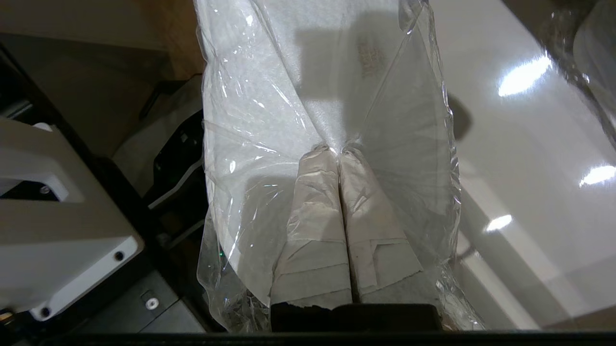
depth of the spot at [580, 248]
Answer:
Around 37cm.
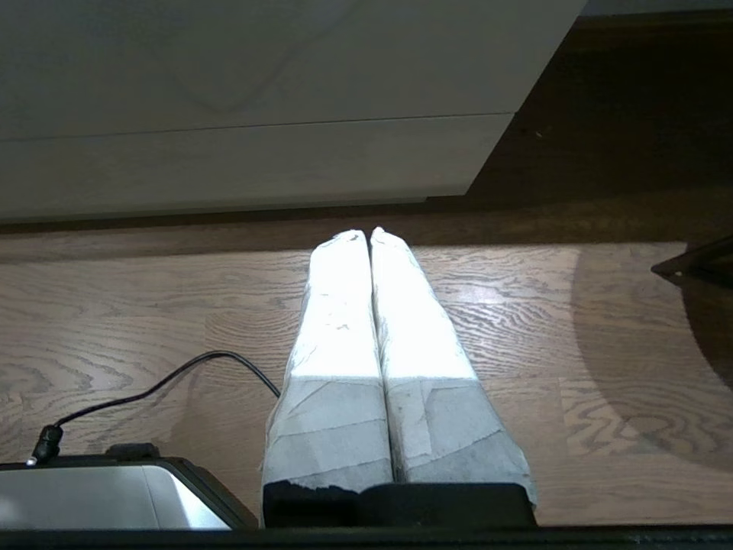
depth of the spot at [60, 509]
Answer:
Around 54cm.
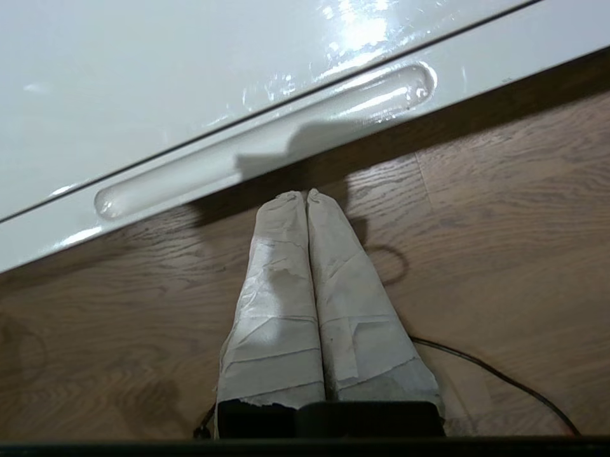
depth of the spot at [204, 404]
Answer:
Around 84cm.
